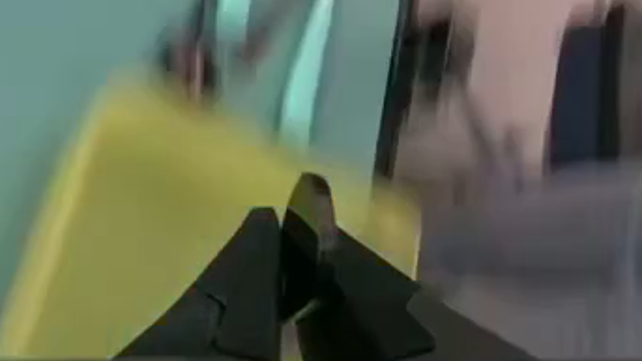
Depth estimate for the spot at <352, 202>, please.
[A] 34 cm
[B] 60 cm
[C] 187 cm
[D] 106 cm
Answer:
[A] 34 cm
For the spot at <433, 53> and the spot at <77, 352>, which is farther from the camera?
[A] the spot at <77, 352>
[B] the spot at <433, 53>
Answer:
[B] the spot at <433, 53>
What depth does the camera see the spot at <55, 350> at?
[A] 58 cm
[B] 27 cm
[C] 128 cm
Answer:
[B] 27 cm
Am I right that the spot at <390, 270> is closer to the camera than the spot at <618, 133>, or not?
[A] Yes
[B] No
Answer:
[A] Yes
